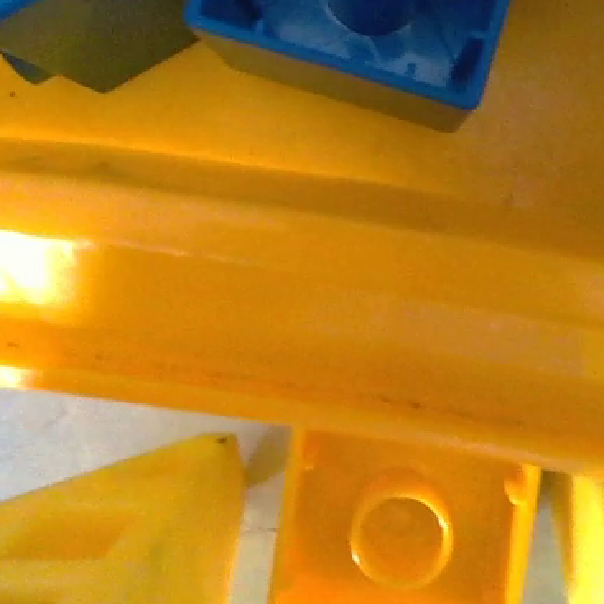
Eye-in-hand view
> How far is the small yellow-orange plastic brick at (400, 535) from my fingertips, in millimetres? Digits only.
11
